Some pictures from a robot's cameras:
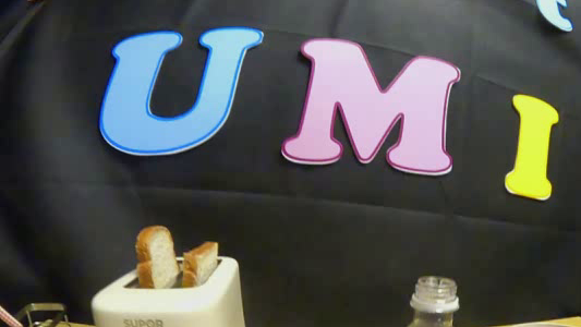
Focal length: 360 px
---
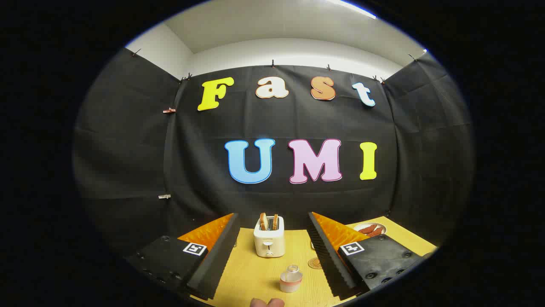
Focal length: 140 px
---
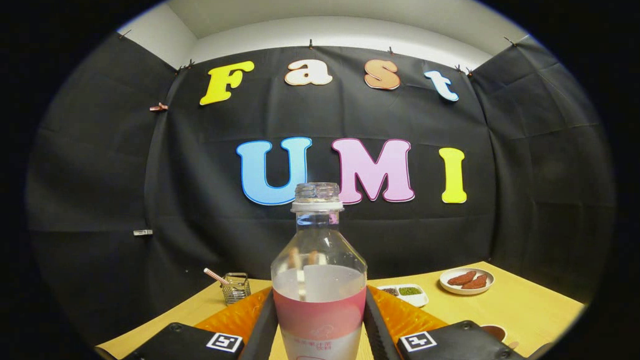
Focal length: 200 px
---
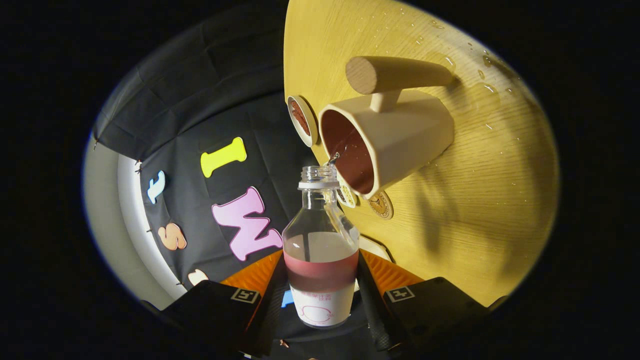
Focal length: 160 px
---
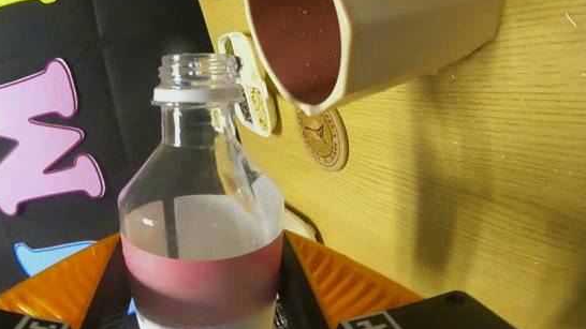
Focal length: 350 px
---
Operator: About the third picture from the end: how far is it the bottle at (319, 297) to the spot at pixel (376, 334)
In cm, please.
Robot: 3.9
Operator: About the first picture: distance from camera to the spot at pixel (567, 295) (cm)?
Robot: 72.3
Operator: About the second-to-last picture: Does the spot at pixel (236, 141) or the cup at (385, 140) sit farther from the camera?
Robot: spot at pixel (236, 141)
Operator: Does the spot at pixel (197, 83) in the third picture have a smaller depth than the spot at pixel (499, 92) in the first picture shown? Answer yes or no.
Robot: No.
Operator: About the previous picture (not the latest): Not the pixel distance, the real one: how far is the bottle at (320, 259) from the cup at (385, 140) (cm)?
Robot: 9.6
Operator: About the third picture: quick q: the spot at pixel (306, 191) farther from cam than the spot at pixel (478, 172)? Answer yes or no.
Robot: No.
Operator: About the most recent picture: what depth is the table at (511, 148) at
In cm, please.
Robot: 17.7
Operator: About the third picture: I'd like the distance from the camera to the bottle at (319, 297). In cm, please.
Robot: 9.2
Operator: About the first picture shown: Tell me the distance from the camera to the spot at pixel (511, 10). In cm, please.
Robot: 84.3
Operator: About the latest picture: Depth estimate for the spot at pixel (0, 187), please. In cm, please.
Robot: 62.2
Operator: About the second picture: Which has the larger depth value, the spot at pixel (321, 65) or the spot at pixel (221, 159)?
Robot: spot at pixel (321, 65)
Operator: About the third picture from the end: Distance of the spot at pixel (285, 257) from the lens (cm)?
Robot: 11.2
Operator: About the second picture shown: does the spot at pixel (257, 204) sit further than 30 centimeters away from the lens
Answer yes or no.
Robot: Yes.
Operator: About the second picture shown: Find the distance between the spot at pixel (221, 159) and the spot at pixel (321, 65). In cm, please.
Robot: 133.2
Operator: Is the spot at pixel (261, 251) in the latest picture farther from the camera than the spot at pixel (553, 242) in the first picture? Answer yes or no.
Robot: No.
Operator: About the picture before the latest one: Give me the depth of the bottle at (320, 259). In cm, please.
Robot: 10.2
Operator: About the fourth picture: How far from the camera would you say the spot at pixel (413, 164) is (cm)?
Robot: 10.6
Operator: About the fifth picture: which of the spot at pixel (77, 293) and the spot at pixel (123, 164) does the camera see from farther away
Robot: spot at pixel (123, 164)
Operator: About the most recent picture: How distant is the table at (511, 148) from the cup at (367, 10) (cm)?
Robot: 14.1
